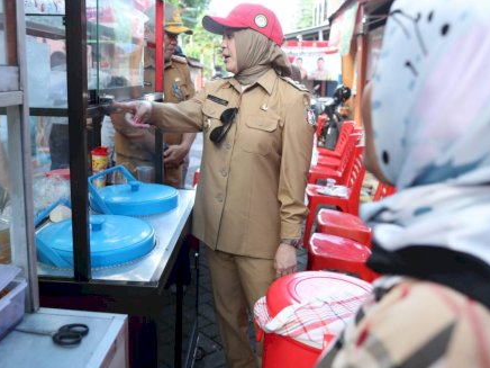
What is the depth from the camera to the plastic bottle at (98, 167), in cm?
226.2
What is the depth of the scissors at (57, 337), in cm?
114.2
